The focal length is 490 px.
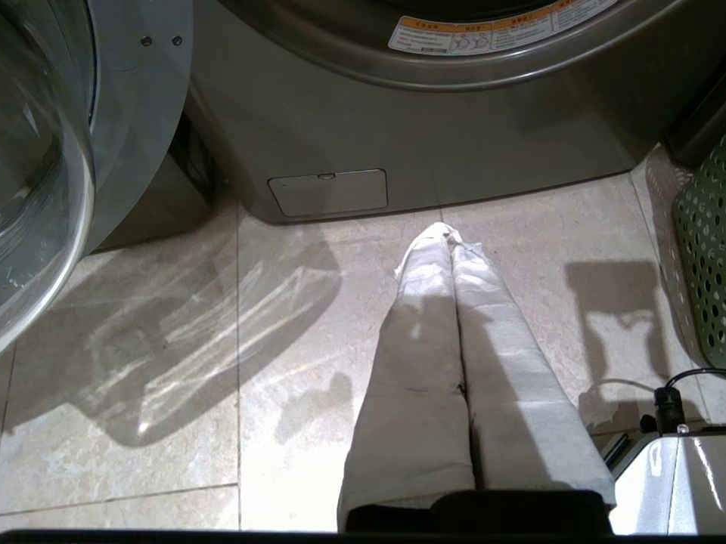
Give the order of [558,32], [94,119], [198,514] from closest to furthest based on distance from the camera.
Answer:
[94,119] → [558,32] → [198,514]

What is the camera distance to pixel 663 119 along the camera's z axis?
658mm

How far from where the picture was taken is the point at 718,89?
65.1 centimetres

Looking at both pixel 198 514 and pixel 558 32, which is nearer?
pixel 558 32

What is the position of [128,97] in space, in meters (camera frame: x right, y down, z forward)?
(-0.164, -0.123, 0.360)

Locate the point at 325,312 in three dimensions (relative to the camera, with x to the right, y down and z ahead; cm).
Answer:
(-5.6, 6.0, 75.0)

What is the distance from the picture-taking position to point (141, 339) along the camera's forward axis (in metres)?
0.755

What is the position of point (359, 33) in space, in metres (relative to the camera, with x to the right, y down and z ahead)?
(-0.003, -0.239, 0.494)

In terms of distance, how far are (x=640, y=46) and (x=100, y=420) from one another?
0.838 metres

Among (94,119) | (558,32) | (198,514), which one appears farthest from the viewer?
(198,514)

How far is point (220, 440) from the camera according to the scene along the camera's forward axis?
0.693 meters

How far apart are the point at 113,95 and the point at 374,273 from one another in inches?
18.63

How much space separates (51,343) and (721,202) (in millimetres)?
968

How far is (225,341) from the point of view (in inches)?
29.32

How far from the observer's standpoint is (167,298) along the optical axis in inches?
30.53

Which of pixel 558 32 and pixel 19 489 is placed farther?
pixel 19 489

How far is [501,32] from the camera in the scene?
512mm

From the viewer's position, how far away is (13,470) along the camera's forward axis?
70.1 cm

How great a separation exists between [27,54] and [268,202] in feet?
1.424

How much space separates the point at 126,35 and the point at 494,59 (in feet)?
1.193

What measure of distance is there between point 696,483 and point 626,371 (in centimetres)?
28.8

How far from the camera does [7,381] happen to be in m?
0.748
